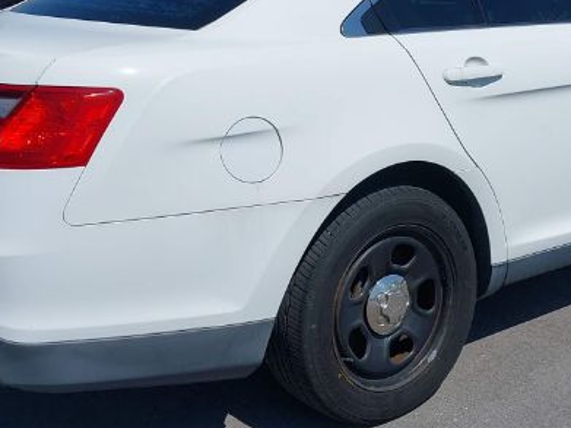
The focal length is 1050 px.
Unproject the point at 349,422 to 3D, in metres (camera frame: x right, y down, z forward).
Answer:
(0.21, 0.68, 3.50)

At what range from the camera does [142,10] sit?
3.58m

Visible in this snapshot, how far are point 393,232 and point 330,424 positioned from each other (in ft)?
2.28

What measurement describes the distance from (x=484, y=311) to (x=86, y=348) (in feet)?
6.88

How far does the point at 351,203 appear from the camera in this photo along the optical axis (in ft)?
10.8

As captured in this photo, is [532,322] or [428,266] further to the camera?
[532,322]

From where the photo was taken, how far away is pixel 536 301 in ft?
15.1

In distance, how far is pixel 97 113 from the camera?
2892 mm

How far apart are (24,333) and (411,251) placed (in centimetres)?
130

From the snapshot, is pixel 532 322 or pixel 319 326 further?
pixel 532 322

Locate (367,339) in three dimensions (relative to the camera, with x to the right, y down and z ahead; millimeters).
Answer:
(270, 410, 3490)

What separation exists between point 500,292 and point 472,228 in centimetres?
112

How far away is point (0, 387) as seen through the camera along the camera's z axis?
10.2 ft

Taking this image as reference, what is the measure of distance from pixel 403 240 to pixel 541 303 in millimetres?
1368

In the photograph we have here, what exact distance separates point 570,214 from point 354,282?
1066 millimetres

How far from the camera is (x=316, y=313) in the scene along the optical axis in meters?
3.23

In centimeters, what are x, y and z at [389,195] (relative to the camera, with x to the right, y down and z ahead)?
(33, -6, 336)

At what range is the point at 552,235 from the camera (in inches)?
155

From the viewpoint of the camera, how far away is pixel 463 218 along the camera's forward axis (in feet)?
12.3

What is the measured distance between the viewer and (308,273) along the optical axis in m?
3.22
